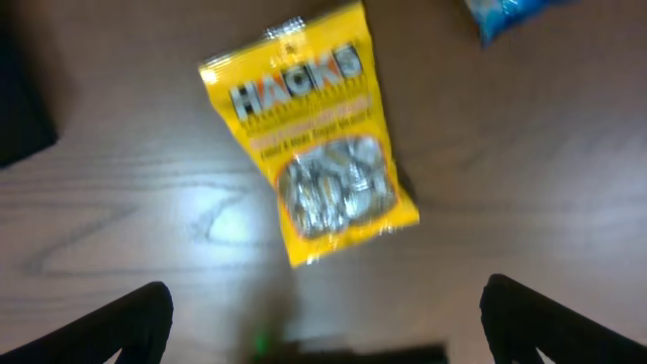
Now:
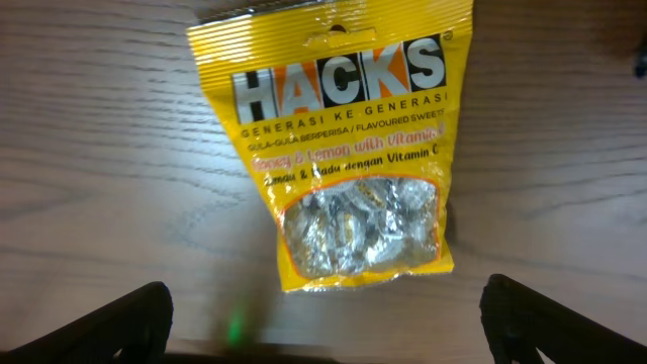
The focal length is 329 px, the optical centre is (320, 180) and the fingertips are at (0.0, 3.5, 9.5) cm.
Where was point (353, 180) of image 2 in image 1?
[320, 145]
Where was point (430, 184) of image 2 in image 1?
[374, 141]
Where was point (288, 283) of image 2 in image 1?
[295, 255]
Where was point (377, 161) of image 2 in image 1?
[333, 129]
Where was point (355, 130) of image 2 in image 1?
[314, 109]
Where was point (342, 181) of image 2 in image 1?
[313, 146]
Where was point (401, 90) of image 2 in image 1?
[336, 78]
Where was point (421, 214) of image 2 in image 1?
[375, 166]
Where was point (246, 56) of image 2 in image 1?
[235, 75]
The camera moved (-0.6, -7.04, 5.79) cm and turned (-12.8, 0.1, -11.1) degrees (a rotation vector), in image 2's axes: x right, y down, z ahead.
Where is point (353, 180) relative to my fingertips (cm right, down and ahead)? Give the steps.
Match in image 1: (320, 145)
Lens distortion: small
With the camera's turn undone = (320, 145) rotated by (12.8, -0.1, 11.1) degrees = (334, 69)
Disparity in y = 69 - 180 = -111 px
Pixels from centre = 69 - 180 = -111 px
Depth = (focal length * move down - pixels from centre * move ahead) / disparity = (329 * (-7.04) - (-111) * 5.79) / (-111) = (-2316.16 - (-642.69)) / (-111) = -1673.47 / (-111) = 15.1 cm
Right of the camera = (x - centre x) * depth / focal length = (353 - 320) * 15.1 / 329 = 1.5 cm
Down from the camera = (y - centre y) * depth / focal length = (180 - 180) * 15.1 / 329 = 0.0 cm
Offset = (right, down, depth) - fingertips = (1.5, 0.0, 15.1) - (0.0, 3.5, 9.5) = (1.5, -3.5, 5.6) cm
Between the fingers? no
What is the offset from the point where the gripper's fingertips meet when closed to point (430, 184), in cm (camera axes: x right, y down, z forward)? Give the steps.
Match in image 1: (374, 141)
Lens distortion: small
With the camera's turn undone = (374, 141) rotated by (12.8, -0.1, 11.1) degrees = (390, 76)
Disparity in y = 76 - 184 = -108 px
Pixels from centre = 76 - 180 = -104 px
Depth = (focal length * move down - pixels from centre * move ahead) / disparity = (329 * (-7.04) - (-104) * 5.79) / (-108) = (-2316.16 - (-602.16)) / (-108) = -1714 / (-108) = 15.9 cm
Right of the camera = (x - centre x) * depth / focal length = (430 - 320) * 15.9 / 329 = 5.3 cm
Down from the camera = (y - centre y) * depth / focal length = (184 - 180) * 15.9 / 329 = 0.2 cm
Offset = (right, down, depth) - fingertips = (5.3, 0.2, 15.9) - (0.0, 3.5, 9.5) = (5.3, -3.3, 6.4) cm
Between the fingers? no
